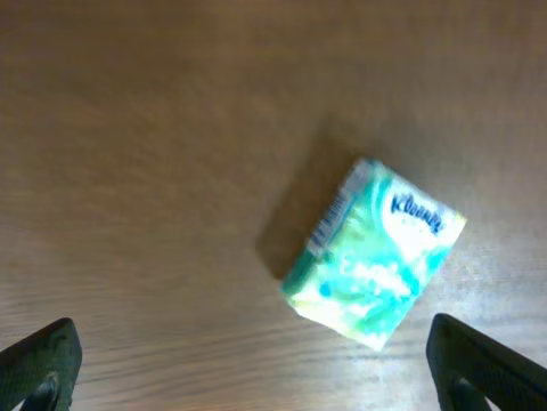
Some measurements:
Query: The spot at pixel (113, 331) is how far from the camera? (Unit: millimetres) No need to be exact.
Result: 177 mm
Query: camera to the spot at pixel (313, 260) distance pls
(Unit: millimetres) No need to be exact.
Result: 163 mm
Query: how about the spot at pixel (492, 61), is it farther than 99 mm from the camera
Write 1 for yes and 0 for no.
Result: 1
Query: How far away does the spot at pixel (83, 175) sit from the point where this was shot? (Unit: millimetres) No need to be exact.
Result: 154 mm
Query: Which would the camera see as farther away: the spot at pixel (75, 356) or the spot at pixel (248, 364)?
Result: The spot at pixel (248, 364)
Query: Along the viewing direction, how far away is the spot at pixel (416, 180)? (Unit: millimetres) No need to be exact.
Result: 185 mm
Query: Distance, the spot at pixel (416, 180) to the spot at pixel (113, 331)? (Unit: millimetres) No need to be exact.
Result: 166 mm
Query: Give me the direct distance from the spot at pixel (83, 175) to the spot at pixel (75, 356). (Unit: millimetres) No need to be exact.
Result: 87 mm
